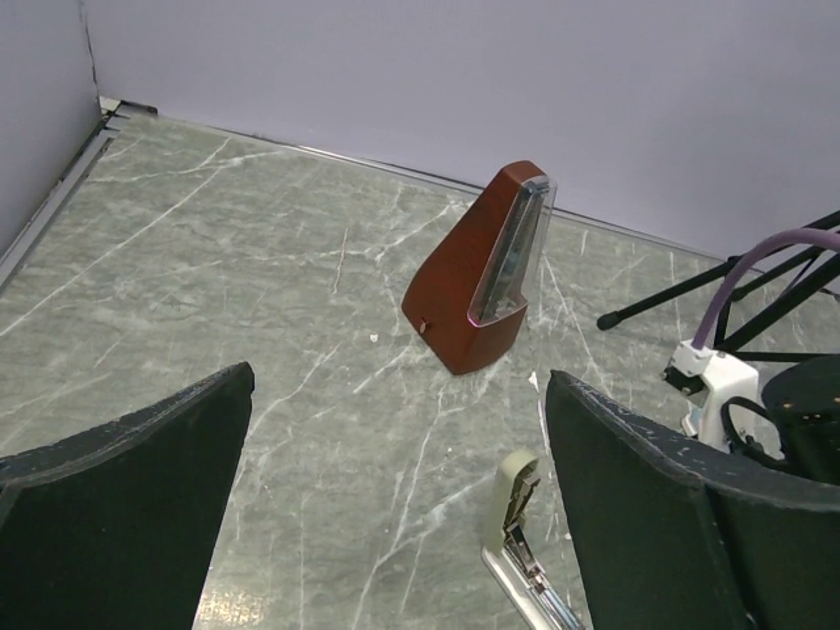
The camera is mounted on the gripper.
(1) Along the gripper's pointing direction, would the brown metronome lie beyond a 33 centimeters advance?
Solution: No.
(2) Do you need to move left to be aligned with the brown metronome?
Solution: No.
